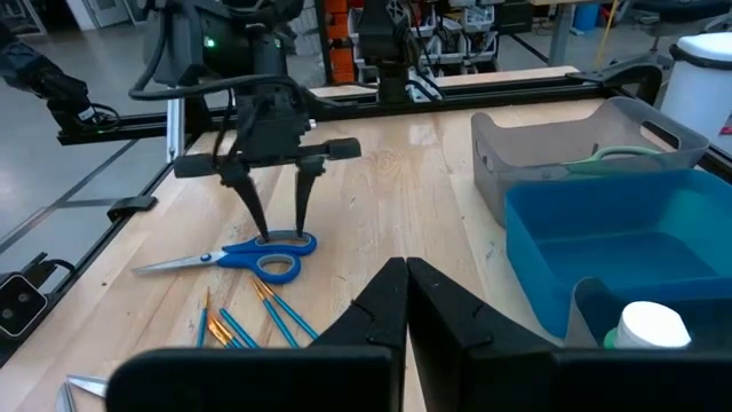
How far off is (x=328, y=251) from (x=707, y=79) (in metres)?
1.915

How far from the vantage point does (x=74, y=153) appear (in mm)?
2672

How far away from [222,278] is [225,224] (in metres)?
0.093

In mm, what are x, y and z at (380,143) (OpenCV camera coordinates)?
(20, -102, 581)

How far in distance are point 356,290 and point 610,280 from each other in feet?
0.741

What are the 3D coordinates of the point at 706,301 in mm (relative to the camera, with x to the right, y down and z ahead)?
(228, 62, 247)

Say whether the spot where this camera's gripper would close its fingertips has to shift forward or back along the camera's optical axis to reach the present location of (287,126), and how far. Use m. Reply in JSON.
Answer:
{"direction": "forward", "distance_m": 0.216}

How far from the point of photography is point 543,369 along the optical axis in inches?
1.45

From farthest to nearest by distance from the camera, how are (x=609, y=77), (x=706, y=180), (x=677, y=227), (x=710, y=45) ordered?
(x=710, y=45)
(x=609, y=77)
(x=677, y=227)
(x=706, y=180)

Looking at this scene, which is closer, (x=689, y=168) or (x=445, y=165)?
(x=689, y=168)

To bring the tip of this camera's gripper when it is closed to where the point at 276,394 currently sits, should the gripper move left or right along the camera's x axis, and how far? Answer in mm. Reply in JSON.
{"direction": "left", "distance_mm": 19}

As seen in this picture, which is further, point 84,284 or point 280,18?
point 84,284

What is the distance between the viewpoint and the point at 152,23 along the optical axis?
0.293 meters

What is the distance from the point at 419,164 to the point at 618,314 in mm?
321

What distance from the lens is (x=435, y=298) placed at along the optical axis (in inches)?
3.05

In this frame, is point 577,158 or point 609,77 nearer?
point 577,158

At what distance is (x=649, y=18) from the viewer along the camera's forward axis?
254.6 cm

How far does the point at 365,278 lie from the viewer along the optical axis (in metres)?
0.356

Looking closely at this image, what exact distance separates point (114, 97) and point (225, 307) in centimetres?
378.8

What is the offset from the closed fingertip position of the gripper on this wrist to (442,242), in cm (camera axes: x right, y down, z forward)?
(6.7, 1.6, 27.7)

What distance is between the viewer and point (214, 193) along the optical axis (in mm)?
510

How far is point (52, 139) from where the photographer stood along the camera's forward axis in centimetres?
294.2

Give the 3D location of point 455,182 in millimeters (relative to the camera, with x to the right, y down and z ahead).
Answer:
(112, -33, 472)

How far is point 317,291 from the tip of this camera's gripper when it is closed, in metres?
0.254

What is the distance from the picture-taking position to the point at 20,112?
11.464ft

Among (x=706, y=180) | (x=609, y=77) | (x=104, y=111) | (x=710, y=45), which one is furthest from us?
(x=710, y=45)

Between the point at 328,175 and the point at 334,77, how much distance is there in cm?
231.7
